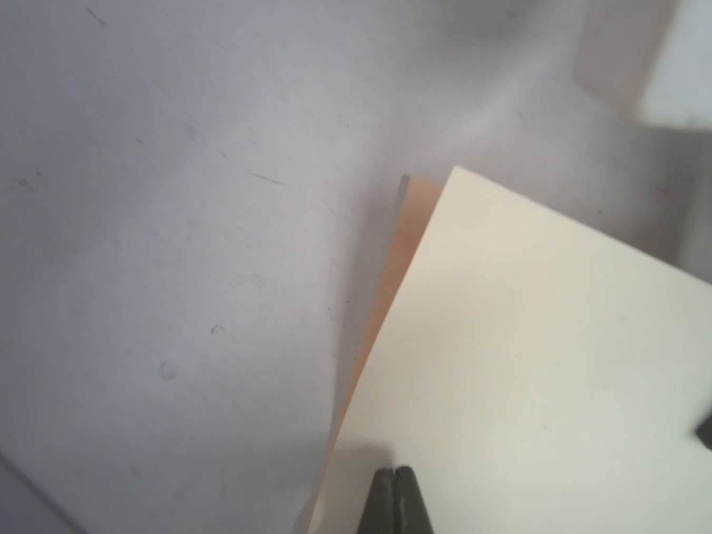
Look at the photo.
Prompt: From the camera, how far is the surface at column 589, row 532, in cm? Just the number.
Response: 10.0

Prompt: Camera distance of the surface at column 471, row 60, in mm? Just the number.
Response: 107

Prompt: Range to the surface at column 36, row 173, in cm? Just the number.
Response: 9.4

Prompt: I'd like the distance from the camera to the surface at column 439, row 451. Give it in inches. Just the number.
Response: 3.7

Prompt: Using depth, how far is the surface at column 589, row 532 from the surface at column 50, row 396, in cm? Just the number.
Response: 15.0

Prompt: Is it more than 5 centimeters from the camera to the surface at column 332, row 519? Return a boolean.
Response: true

